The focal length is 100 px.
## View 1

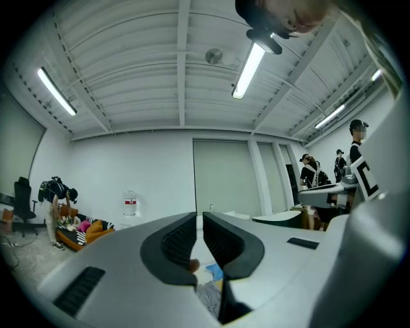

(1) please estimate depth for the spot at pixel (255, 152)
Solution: Close to 2.30m.
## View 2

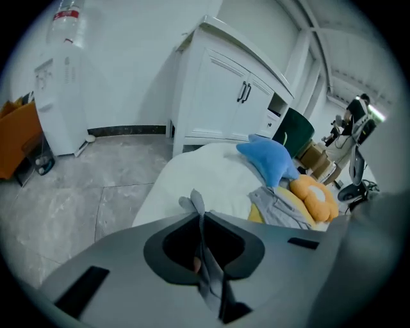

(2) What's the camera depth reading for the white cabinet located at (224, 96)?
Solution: That's 0.44m.
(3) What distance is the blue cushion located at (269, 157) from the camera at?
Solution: Roughly 0.38m from the viewpoint.
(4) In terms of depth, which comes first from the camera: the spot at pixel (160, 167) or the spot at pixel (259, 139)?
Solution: The spot at pixel (259, 139) is in front.
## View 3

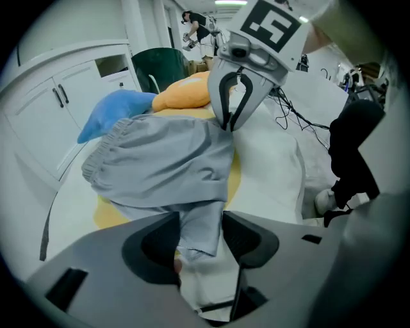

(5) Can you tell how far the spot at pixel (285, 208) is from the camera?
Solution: Estimated at 0.12m.
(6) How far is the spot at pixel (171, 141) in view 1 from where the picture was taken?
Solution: 1.98m.
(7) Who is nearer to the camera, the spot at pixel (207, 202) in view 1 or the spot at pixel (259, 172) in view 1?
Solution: Closer: the spot at pixel (207, 202) in view 1
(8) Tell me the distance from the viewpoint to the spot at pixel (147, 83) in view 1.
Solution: Its depth is about 1.09m.
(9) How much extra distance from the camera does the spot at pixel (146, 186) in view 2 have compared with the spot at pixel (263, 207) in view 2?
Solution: It's 0.20m deeper.
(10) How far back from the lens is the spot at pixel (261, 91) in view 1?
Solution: Close to 1.38m.
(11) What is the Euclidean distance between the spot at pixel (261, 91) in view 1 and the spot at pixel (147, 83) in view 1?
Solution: Roughly 1.97m in a straight line.
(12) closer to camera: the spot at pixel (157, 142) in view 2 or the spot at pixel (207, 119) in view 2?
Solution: The spot at pixel (207, 119) in view 2 is in front.
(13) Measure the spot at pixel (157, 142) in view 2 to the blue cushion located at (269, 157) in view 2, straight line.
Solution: Around 0.81m, point to point.
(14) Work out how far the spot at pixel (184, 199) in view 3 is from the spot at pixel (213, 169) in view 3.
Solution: About 0.05m, straight-line.
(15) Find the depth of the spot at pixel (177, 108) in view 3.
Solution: Roughly 0.24m.
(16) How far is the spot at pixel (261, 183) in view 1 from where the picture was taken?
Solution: Roughly 2.05m from the viewpoint.
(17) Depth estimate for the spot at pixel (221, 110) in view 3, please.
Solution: Its depth is about 0.14m.
